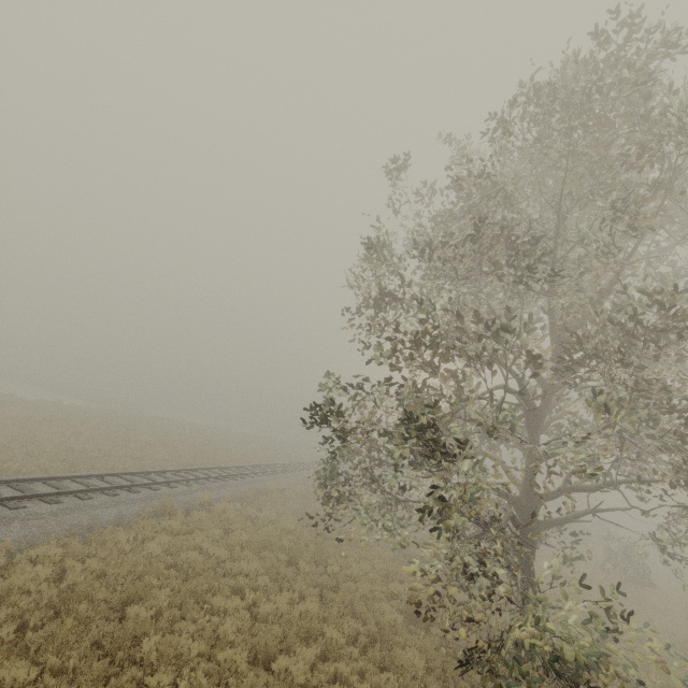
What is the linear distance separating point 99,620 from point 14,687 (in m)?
1.59

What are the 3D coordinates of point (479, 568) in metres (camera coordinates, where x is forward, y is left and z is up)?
(7.36, -2.91, -4.80)

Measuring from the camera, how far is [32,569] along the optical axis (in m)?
7.99

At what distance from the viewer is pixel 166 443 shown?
1144 inches

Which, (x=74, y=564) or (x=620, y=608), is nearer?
(x=74, y=564)

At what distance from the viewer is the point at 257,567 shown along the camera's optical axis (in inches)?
419

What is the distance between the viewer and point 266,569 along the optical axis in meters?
10.6

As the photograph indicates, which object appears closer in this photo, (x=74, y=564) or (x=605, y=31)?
(x=605, y=31)

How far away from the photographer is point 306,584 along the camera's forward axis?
10.9m

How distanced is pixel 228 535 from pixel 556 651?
445 inches

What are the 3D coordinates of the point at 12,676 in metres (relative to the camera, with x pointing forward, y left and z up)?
(5.46, 5.26, -5.28)

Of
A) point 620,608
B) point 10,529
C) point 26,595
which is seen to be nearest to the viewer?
point 26,595

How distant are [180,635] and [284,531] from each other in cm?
818

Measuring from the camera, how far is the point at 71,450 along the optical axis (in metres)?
18.0

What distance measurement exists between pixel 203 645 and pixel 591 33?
49.5ft

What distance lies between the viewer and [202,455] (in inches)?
1095

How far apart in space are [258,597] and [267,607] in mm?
769

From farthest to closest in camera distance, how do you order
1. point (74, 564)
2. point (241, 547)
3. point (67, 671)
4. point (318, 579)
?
point (241, 547), point (318, 579), point (74, 564), point (67, 671)

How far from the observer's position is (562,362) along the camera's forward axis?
25.9 feet

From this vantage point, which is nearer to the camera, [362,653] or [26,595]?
[26,595]
